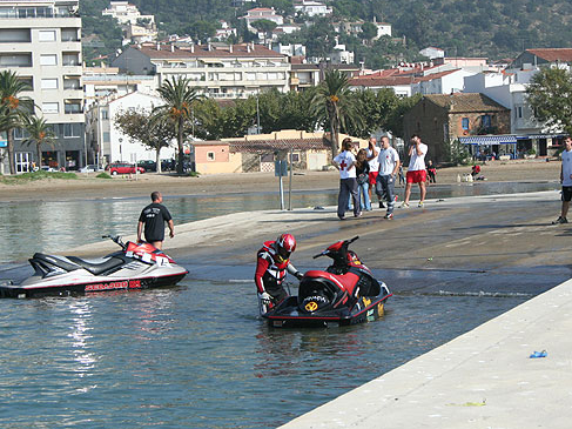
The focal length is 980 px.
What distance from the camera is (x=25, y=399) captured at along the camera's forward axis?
407 inches

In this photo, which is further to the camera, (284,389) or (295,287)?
(295,287)

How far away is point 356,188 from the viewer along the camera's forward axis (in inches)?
1024

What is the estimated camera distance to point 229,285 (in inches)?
713

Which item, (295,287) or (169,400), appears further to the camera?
(295,287)

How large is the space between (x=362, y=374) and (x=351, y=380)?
26 cm

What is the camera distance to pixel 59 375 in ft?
37.2

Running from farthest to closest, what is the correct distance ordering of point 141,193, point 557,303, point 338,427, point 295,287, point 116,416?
1. point 141,193
2. point 295,287
3. point 557,303
4. point 116,416
5. point 338,427

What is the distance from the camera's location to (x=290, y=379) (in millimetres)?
10593

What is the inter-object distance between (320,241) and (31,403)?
1261 centimetres

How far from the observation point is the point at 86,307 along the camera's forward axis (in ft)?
53.2

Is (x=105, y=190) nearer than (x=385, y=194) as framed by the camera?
No

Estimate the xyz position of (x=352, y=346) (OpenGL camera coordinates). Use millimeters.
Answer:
(827, -1625, -12077)

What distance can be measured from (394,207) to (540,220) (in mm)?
5677

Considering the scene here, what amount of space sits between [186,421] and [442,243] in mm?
12343

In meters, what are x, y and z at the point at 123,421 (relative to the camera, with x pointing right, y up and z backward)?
(-1.53, -1.95, -9.30)

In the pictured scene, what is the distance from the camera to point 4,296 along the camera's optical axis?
17618 millimetres

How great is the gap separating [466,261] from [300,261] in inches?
133

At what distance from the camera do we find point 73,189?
74114 millimetres

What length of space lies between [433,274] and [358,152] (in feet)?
31.2

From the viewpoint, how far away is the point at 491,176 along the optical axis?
6585 cm

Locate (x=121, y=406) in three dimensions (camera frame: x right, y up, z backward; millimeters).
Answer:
(-1650, -1923, -9891)

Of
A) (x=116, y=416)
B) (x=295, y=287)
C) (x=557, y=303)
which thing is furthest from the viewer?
(x=295, y=287)
